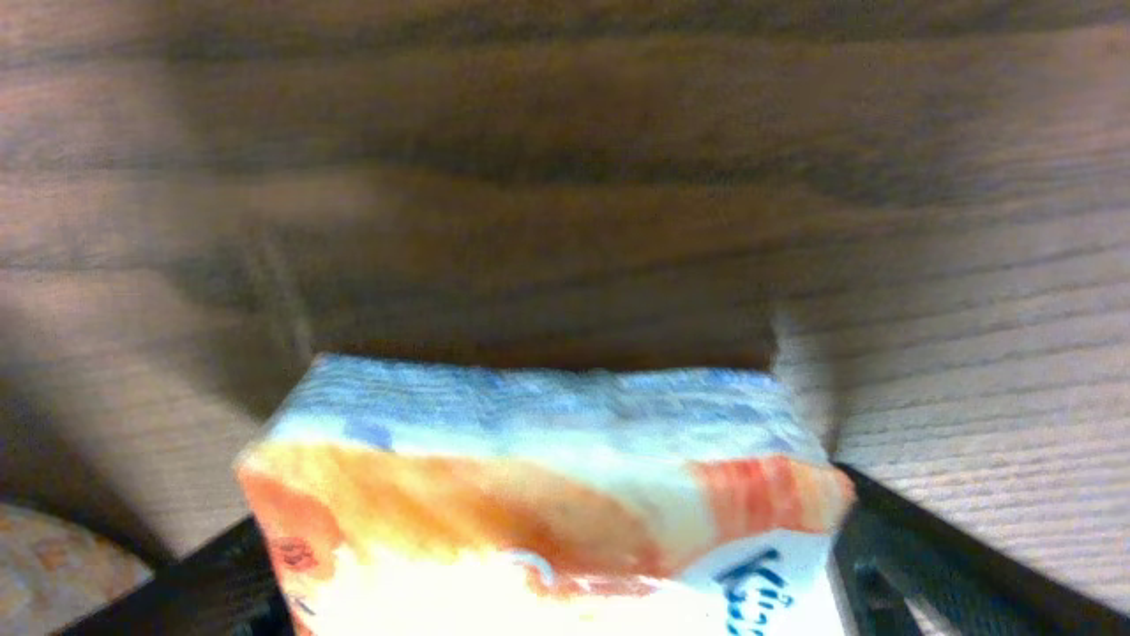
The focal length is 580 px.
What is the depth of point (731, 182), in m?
0.076
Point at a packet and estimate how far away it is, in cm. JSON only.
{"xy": [484, 502], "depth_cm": 6.4}
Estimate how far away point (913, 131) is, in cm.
7.2
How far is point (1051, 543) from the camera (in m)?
0.106
